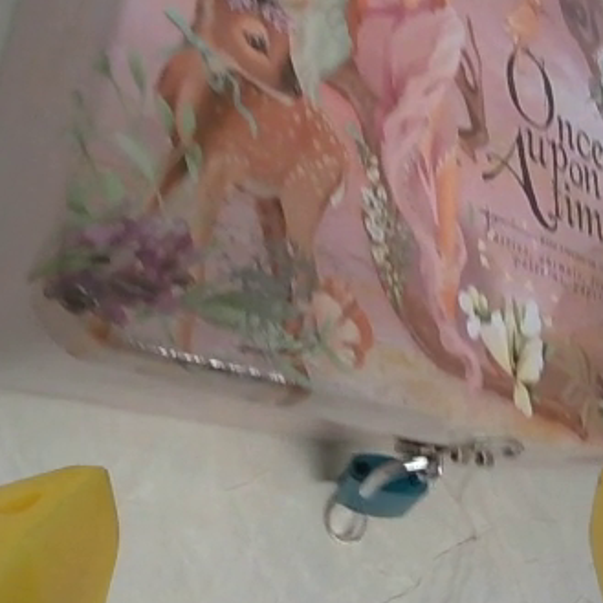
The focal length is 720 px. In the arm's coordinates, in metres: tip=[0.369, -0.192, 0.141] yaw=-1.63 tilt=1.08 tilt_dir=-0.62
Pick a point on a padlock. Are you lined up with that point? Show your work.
Padlock: pixel (380, 484)
Where the gripper would land if it went straight down: (200, 510)
Gap right in the picture ≈ 0.098 m
Gap up in the picture ≈ 0.010 m
Picture right, in the arm's axes = (cos(yaw), sin(yaw)) = (cos(-1.63), sin(-1.63)) = (-0.059, -0.998)
Picture up, in the arm's axes = (-sin(yaw), cos(yaw)) = (0.998, -0.059)
Move = gap right * picture right + gap up * picture up = 0.098 * (-0.059, -0.998) + 0.010 * (0.998, -0.059) = (0.004, -0.098) m
New position = tip + move = (0.369, -0.192) + (0.004, -0.098) = (0.373, -0.290) m
Length of the move = sqrt(0.004^2 + (-0.098)^2) = 0.098 m
Lined up (within 0.02 m)? 0.098 >= 0.02, so no
